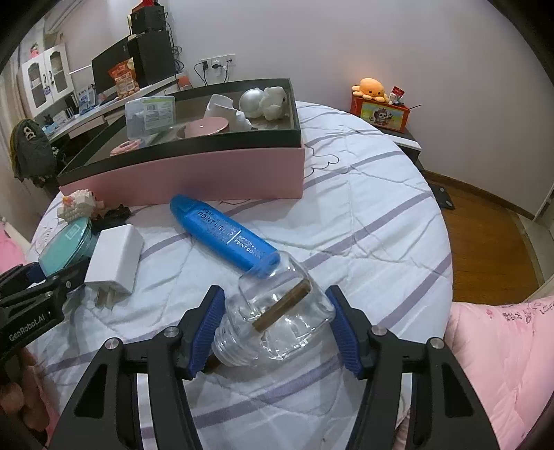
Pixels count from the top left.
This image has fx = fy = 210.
Q1. Depth to the spot at pixel (190, 166), please. A rough figure will do.
A1. Maybe 148 millimetres.

Q2. How far back is the orange plush @ (372, 88) relative to the spot at pixel (264, 342), as seen by the camera? A rough figure will do.
A2. That's about 735 millimetres.

Q3. How far back from the lens is the spot at pixel (389, 345)? A rough figure will do.
A3. Close to 63 millimetres.

Q4. So how far away from us is the spot at pixel (287, 138) in this picture? A rough figure will do.
A4. About 132 millimetres.

Q5. With the spot at pixel (223, 129) as zero, what's the depth of the spot at pixel (232, 70)? A rough figure will do.
A5. 896 millimetres behind.

